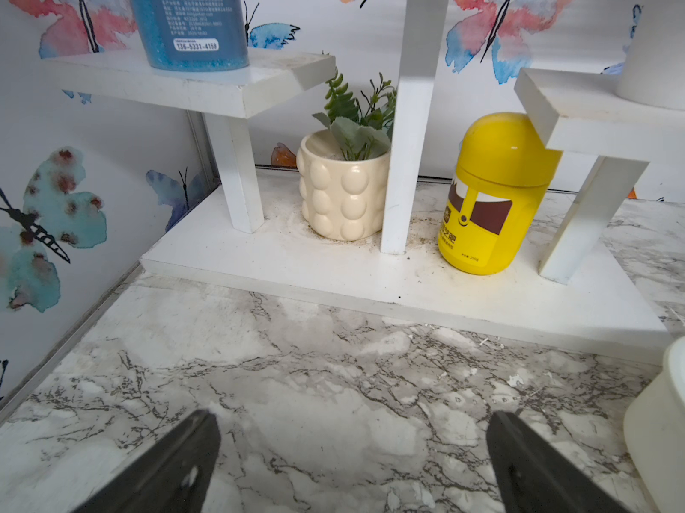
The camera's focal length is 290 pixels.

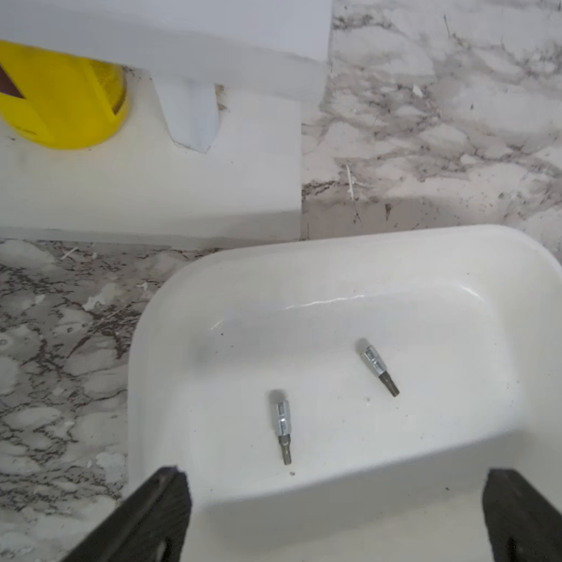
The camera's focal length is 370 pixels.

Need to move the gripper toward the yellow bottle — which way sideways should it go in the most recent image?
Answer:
Left
